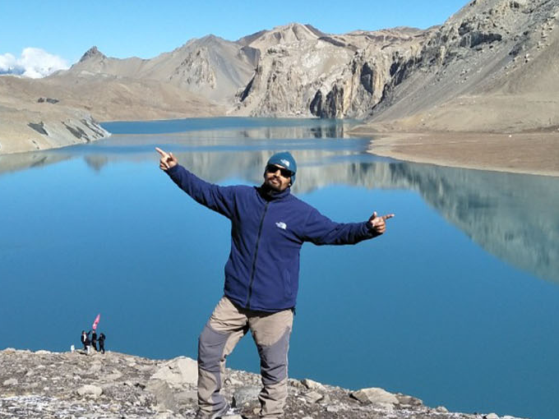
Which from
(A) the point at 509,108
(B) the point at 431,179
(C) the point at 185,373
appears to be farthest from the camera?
(A) the point at 509,108

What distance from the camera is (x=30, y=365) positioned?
10574 mm

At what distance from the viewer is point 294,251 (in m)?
5.37

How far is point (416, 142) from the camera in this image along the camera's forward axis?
74086mm

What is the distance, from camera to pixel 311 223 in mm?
5325

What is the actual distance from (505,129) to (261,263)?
243ft

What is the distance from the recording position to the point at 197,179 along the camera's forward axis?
226 inches

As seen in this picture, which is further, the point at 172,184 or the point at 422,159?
the point at 422,159

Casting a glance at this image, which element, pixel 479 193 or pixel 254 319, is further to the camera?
pixel 479 193

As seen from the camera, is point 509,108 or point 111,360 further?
point 509,108

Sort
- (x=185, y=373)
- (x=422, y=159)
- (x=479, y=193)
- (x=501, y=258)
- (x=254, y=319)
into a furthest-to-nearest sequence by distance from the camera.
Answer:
(x=422, y=159)
(x=479, y=193)
(x=501, y=258)
(x=185, y=373)
(x=254, y=319)

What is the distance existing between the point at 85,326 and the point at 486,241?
17.6 metres

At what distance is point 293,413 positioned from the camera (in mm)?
8030

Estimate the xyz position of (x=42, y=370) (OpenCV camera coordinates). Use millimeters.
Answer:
(-3444, 2342, 10166)

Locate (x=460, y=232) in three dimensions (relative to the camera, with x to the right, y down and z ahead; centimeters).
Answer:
(783, 97, 3053)

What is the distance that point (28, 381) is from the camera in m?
9.53

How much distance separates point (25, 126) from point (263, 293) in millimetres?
75367

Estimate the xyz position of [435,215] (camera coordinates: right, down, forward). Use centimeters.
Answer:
(769, 30, 3484)

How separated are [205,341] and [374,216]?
1.62 metres

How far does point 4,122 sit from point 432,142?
44.5 meters

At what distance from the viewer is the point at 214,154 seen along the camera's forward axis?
68.6 m

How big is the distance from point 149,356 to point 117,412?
23.6ft

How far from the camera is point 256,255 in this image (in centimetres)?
531
